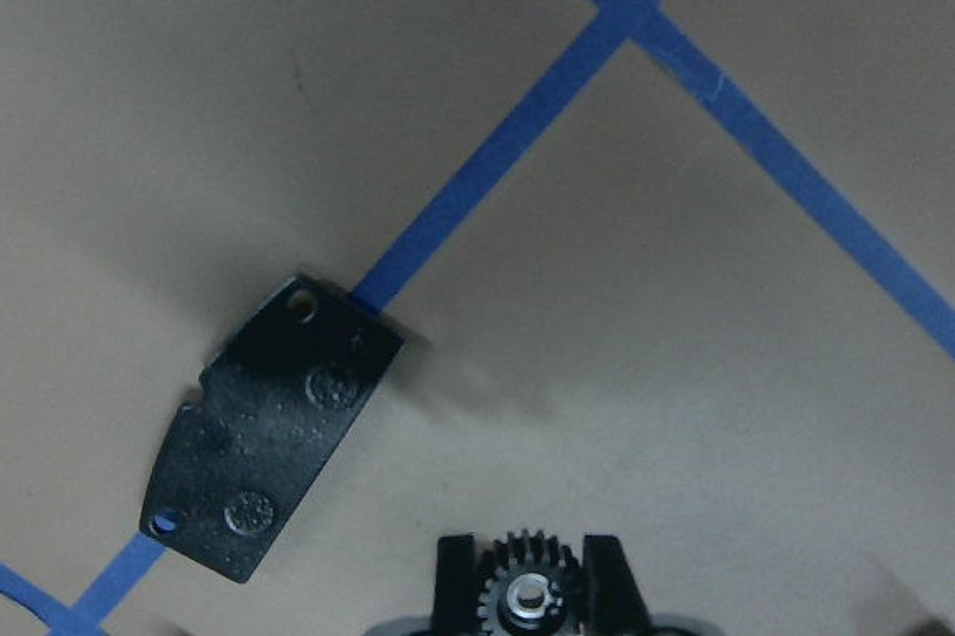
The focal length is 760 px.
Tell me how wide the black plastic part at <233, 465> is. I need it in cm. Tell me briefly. roughly 3.6 cm
